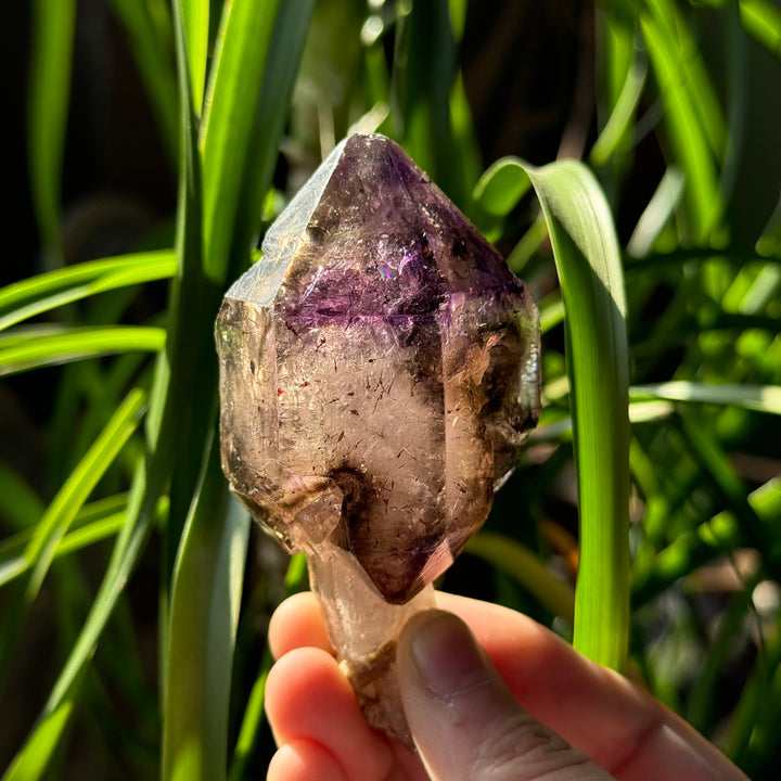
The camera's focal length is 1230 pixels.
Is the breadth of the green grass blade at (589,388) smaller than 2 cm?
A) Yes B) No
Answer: A
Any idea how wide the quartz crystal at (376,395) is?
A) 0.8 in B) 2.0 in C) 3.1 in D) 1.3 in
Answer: B
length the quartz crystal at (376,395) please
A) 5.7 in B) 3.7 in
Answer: B
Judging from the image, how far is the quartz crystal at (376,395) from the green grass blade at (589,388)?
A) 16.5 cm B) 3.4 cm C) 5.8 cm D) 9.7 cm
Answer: B
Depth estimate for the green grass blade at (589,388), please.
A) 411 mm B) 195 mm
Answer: B
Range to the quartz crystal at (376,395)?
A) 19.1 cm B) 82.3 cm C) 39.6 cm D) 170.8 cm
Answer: A
